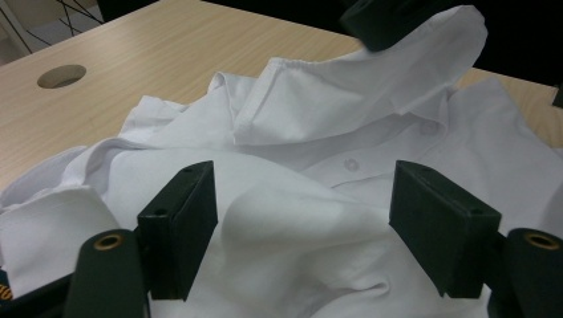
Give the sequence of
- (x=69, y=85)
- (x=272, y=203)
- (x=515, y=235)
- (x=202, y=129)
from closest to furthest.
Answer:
(x=515, y=235)
(x=272, y=203)
(x=202, y=129)
(x=69, y=85)

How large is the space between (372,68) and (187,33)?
30.7cm

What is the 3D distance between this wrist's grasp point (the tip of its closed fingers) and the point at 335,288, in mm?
48

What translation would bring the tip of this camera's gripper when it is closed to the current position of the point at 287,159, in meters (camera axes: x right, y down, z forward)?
(-0.005, -0.008, 0.094)

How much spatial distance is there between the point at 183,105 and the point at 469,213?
243mm

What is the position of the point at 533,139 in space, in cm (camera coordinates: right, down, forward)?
(19.7, -1.6, 22.4)

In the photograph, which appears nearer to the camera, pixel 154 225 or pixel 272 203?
pixel 154 225

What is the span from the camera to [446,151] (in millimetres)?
214

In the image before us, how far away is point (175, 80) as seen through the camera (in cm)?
31.2

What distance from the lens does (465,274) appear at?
0.221 ft

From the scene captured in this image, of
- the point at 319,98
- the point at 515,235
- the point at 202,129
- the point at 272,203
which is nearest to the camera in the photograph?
the point at 515,235

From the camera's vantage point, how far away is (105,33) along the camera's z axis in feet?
1.295

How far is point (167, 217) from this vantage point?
6.4 cm

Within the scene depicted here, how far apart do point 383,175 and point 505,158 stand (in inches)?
3.68

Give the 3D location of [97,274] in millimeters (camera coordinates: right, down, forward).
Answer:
(-34, 22, 54)

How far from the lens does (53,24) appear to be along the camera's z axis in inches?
51.19

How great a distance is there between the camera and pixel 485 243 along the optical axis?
6.4 cm

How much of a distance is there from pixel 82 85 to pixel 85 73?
0.089 feet

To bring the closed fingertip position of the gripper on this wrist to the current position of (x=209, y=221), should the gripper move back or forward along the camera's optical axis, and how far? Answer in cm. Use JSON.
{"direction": "back", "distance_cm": 2.4}

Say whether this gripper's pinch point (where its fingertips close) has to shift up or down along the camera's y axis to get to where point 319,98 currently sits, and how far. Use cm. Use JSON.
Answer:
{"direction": "up", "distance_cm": 4.6}

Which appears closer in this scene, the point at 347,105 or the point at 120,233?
the point at 120,233

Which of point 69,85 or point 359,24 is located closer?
point 359,24

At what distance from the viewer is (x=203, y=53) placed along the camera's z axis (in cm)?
35.0

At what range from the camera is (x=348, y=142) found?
22.4cm

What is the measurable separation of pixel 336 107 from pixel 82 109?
24.9 centimetres

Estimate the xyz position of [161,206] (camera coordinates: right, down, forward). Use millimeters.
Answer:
(-29, 11, 69)

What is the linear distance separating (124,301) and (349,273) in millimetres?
90
